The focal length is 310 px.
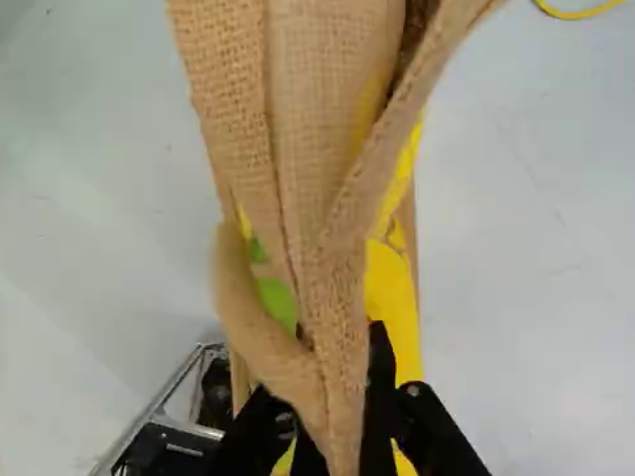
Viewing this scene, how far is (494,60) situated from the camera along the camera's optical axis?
59.9 cm

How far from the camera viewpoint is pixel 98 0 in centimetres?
65.5

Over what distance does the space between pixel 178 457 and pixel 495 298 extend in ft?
2.31

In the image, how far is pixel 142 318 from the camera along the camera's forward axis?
2.675ft

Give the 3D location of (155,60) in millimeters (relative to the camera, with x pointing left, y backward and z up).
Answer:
(321, -670, 351)

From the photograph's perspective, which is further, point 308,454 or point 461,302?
point 461,302

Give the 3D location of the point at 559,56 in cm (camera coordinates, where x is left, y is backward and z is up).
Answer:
(-46.5, -58.3, 34.9)

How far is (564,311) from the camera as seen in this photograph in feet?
2.28

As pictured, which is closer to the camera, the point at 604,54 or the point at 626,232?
the point at 604,54

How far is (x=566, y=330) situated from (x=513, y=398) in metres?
0.23

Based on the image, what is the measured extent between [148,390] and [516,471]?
1.08 meters

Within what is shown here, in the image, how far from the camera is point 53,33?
0.68 metres

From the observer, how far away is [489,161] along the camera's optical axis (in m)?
0.64

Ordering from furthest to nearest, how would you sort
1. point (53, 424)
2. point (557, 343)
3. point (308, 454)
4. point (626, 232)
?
point (53, 424)
point (557, 343)
point (626, 232)
point (308, 454)

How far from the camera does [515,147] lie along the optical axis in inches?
24.76

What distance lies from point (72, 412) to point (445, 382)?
1061 millimetres

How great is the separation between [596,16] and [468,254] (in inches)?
19.87

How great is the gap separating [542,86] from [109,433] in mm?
1404

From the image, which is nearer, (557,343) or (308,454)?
(308,454)

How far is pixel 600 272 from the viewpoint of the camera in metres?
0.66

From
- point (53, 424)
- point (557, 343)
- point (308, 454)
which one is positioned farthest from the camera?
point (53, 424)

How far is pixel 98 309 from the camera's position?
821 mm

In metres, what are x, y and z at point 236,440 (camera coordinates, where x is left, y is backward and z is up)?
(0.027, -0.103, -0.069)
